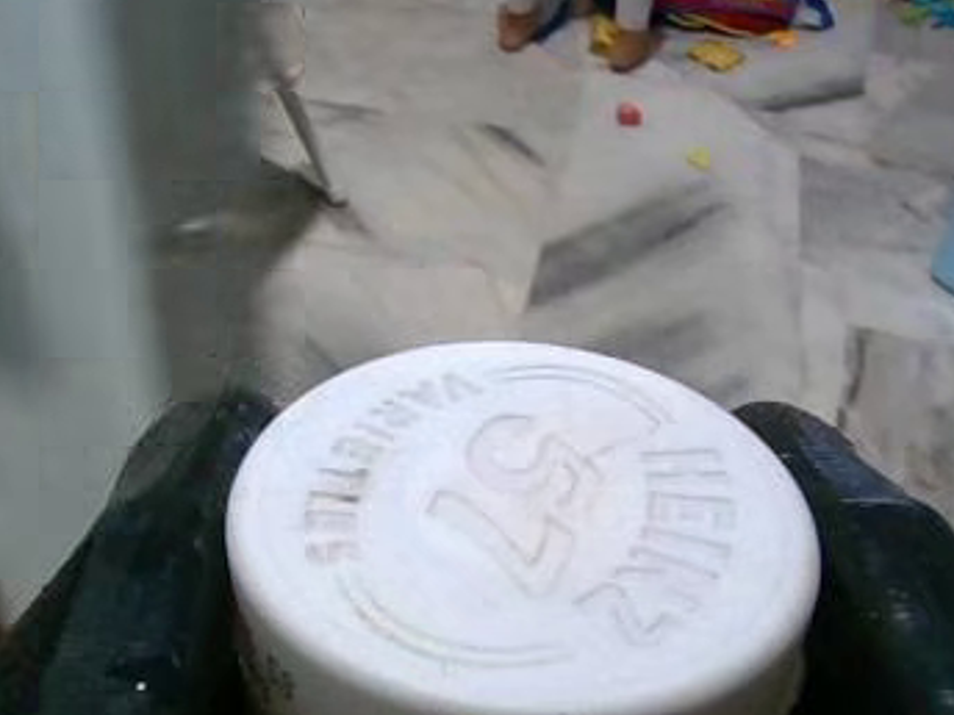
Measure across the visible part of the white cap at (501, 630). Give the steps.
Physical span ≈ 3.2 cm
Edges: (242, 644), (807, 614)
Apparent span = √((807 − 242)² + (644 − 614)²) = 566 px
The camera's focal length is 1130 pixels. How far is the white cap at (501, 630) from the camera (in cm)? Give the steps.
Distance = focal length × physical span ÷ apparent span = 1130 × 3.2 ÷ 566 = 6.4 cm
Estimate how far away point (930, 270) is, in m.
1.33
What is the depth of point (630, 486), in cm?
7.1
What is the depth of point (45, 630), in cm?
6.2
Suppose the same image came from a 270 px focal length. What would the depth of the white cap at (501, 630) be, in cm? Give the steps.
Distance = focal length × physical span ÷ apparent span = 270 × 3.2 ÷ 566 = 1.5 cm
